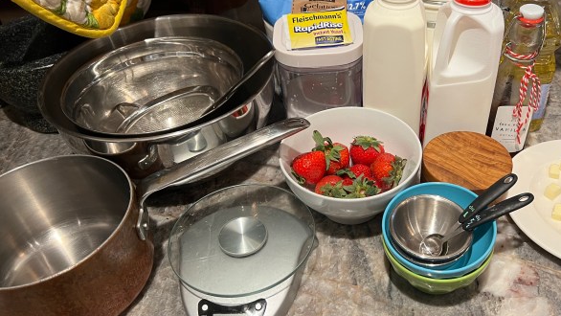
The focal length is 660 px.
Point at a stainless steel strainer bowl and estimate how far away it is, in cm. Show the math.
Location: (149, 84)
Opposite edges: (61, 107), (241, 61)
Size in pixels = sqrt((241 - 61)^2 + (107 - 61)^2) = 186 px
True size: about 26.7 cm
Distance from the camera = focal length * true size / size in pixels = 660 * 26.7 / 186 = 94.7 cm
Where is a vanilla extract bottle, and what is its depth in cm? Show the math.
Location: (517, 79)
Opposite edges: (505, 147), (530, 4)
Size in pixels = sqrt((530 - 505)^2 + (147 - 4)^2) = 145 px
True size: about 19.2 cm
Distance from the camera = focal length * true size / size in pixels = 660 * 19.2 / 145 = 87.4 cm
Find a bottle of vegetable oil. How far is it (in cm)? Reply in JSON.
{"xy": [554, 29], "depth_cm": 89.3}
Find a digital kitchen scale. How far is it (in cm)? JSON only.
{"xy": [240, 262], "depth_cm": 77.4}
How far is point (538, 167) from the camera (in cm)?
89.3
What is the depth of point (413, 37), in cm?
81.3
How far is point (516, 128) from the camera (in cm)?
89.8
